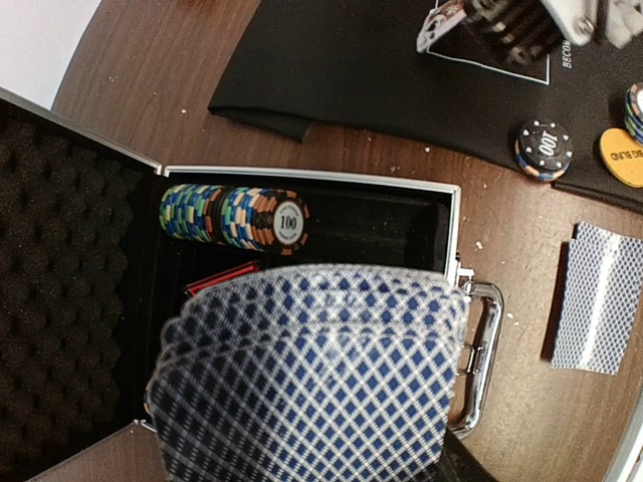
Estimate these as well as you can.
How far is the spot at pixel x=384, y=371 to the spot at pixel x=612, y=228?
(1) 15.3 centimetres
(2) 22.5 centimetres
2
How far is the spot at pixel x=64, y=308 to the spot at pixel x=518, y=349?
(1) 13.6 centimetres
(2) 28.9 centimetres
2
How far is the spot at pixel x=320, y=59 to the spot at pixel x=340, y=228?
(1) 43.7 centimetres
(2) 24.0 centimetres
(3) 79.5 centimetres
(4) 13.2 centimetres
4
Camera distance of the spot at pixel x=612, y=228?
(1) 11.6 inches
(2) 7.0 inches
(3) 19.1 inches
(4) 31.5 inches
2
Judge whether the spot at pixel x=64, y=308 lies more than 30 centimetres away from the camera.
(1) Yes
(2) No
2
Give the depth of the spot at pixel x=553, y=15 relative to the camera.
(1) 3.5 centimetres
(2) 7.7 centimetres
2
